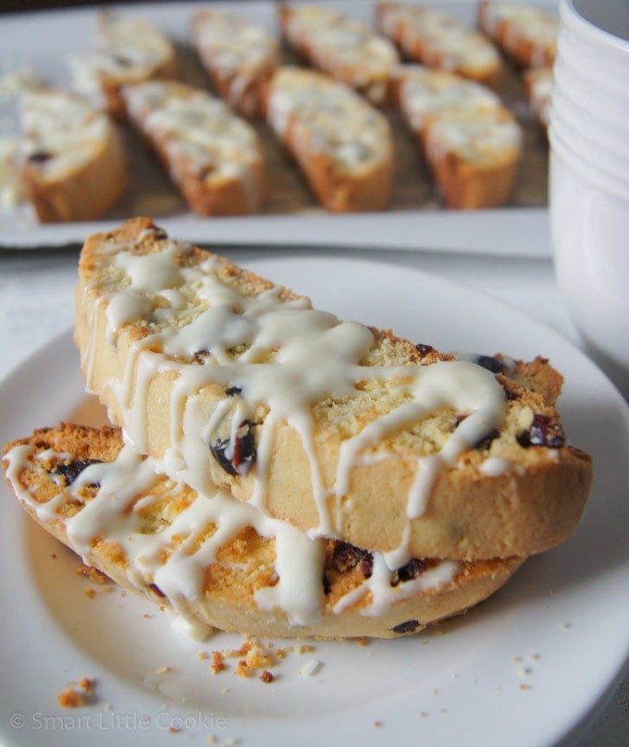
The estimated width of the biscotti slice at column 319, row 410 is 3.8 centimeters.
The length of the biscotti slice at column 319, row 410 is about 9.9 centimeters.
